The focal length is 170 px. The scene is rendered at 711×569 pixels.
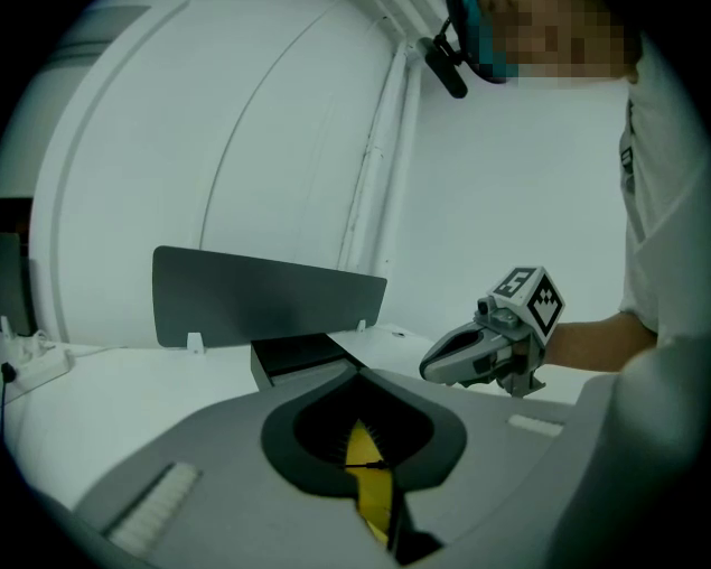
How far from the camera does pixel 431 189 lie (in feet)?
2.673

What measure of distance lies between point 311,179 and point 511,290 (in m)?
0.648

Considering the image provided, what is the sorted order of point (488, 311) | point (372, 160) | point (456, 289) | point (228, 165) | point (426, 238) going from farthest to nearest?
point (426, 238) > point (456, 289) > point (372, 160) > point (228, 165) > point (488, 311)

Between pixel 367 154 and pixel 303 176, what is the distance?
0.332 metres

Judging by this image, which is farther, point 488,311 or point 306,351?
point 306,351

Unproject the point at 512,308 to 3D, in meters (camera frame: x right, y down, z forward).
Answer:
(0.180, 0.028, 0.152)

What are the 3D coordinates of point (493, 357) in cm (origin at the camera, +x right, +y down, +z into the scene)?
(14.5, 7.8, 14.1)

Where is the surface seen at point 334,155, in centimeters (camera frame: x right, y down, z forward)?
(-8.5, -51.7, 57.7)

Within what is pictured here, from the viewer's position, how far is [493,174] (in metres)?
0.634

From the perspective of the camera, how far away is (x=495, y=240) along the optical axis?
25.45 inches

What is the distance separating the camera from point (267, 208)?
474 mm

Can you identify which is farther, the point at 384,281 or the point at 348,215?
the point at 384,281

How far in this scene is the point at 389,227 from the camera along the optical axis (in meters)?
0.805

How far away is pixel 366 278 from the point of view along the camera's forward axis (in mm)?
679

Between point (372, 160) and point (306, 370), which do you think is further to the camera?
point (372, 160)

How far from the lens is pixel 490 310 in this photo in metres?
0.185

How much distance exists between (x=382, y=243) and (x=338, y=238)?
23.3 centimetres

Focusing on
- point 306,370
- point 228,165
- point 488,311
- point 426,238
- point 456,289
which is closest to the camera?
point 488,311

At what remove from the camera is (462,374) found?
152mm

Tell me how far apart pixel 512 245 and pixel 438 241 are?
359 mm

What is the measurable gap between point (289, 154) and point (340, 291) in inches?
20.24

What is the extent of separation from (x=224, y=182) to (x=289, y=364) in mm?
512

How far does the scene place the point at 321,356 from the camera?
0.355m
